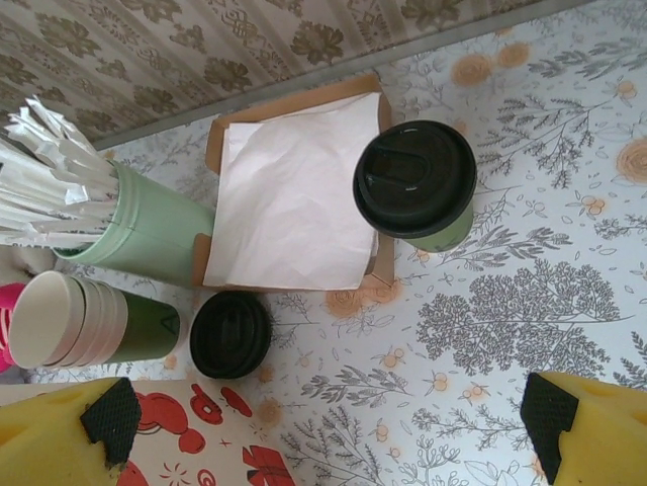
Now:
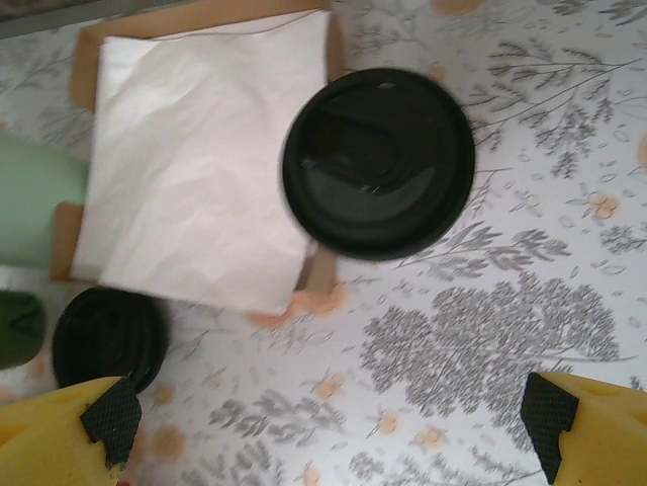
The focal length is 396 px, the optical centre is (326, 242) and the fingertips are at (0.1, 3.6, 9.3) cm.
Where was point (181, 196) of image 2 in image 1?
[282, 221]
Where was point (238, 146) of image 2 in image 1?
[320, 184]
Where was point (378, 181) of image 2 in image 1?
[415, 184]
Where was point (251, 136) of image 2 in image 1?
[329, 177]
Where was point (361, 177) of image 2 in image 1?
[404, 184]
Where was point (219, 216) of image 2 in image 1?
[309, 232]
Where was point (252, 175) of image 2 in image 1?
[331, 203]
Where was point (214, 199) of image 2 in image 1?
[305, 221]
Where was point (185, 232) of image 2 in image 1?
[285, 245]
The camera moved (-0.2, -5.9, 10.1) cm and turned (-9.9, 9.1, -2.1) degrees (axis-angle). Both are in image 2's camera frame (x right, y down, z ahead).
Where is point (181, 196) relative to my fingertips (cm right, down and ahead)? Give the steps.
In image 1: (282, 221)
Lens distortion: small
Corrected for the turn = (282, 221) rotated by (9.9, -9.1, 2.1) degrees = (217, 146)
Shift in y = 146 − 196 = -50 px
Pixels from centre = 146 − 242 = -96 px
Depth = (focal length × move down − pixels from centre × move ahead) / shift = (396 × (-5.9) − (-96) × 10.1) / (-50) = (-2336.4 − (-969.6)) / (-50) = -1366.8 / (-50) = 27.3 cm
Right of the camera = (x − centre x) × depth / focal length = (181 − 326) × 27.3 / 396 = -10.0 cm
Down from the camera = (y − centre y) × depth / focal length = (196 − 242) × 27.3 / 396 = -3.2 cm
From the fingertips = (right, down, depth) − fingertips = (-10.0, -3.2, 27.3) − (0.1, 3.6, 9.3) = (-10.1, -6.8, 18.0) cm
Between the fingers? no
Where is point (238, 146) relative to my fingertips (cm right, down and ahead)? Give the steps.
In image 1: (320, 184)
Lens distortion: small
Corrected for the turn = (320, 184) rotated by (9.9, -9.1, 2.1) degrees = (258, 109)
Shift in y = 109 − 146 = -37 px
Pixels from centre = 109 − 242 = -133 px
Depth = (focal length × move down − pixels from centre × move ahead) / shift = (396 × (-5.9) − (-133) × 10.1) / (-37) = (-2336.4 − (-1343.3)) / (-37) = -993.1 / (-37) = 26.8 cm
Right of the camera = (x − centre x) × depth / focal length = (238 − 326) × 26.8 / 396 = -6.0 cm
Down from the camera = (y − centre y) × depth / focal length = (146 − 242) × 26.8 / 396 = -6.5 cm
From the fingertips = (right, down, depth) − fingertips = (-6.0, -6.5, 26.8) − (0.1, 3.6, 9.3) = (-6.1, -10.1, 17.5) cm
Between the fingers? no
